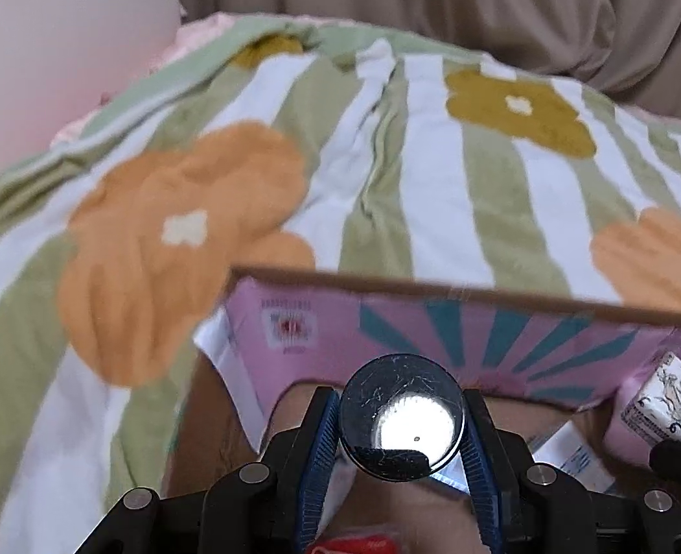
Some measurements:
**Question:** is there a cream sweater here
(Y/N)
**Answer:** N

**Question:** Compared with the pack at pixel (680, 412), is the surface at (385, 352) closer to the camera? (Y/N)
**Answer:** N

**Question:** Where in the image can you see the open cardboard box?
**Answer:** (462, 294)

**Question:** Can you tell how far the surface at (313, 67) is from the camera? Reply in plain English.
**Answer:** The depth is 17.4 inches.

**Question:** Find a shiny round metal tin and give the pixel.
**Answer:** (401, 416)

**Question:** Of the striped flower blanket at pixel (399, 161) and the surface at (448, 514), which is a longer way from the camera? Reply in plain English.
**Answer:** the striped flower blanket at pixel (399, 161)

